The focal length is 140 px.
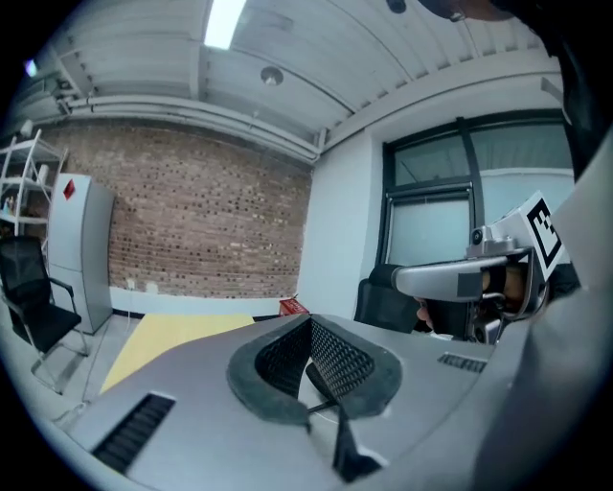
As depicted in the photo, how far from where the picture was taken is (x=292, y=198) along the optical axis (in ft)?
6.792

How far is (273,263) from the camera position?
197.6 centimetres

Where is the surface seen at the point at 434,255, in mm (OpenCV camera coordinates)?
(1105, 122, 1027)

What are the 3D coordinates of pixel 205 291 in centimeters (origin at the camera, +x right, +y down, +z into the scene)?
(-125.4, 60.5, 150.2)

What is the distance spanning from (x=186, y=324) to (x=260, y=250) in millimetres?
1386

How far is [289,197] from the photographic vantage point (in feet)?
6.703

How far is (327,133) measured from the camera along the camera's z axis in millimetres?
1795

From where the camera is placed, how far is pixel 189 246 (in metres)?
1.389

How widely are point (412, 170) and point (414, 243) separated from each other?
828mm

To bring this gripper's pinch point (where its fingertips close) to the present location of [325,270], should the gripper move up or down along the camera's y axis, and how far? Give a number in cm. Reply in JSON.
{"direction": "down", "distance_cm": 29.9}

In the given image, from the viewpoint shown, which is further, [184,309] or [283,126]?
[283,126]

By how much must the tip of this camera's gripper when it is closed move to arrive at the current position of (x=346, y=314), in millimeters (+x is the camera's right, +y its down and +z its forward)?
(378, 679, 1237)

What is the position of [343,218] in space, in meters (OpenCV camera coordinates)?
(0.393, -0.262, 1.570)

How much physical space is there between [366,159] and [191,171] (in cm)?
198.6

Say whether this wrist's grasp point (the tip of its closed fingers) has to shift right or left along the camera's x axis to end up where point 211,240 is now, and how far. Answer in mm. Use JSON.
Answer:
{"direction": "left", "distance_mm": 1154}

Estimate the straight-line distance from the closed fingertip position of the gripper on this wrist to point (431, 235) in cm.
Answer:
146.0

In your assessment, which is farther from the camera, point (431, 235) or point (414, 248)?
point (414, 248)

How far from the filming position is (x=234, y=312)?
169.8 centimetres

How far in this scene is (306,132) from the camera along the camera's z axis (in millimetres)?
1846

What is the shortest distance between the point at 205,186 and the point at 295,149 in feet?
4.015

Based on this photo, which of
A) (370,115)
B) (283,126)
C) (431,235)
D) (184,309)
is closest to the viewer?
(431,235)

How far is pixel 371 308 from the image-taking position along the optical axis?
95.9 centimetres

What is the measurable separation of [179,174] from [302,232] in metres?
1.801

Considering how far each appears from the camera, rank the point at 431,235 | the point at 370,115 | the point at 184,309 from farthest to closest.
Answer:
the point at 184,309
the point at 370,115
the point at 431,235

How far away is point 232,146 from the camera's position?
1.544m

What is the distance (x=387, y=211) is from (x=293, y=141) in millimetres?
1396

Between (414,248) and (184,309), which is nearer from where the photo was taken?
(414,248)
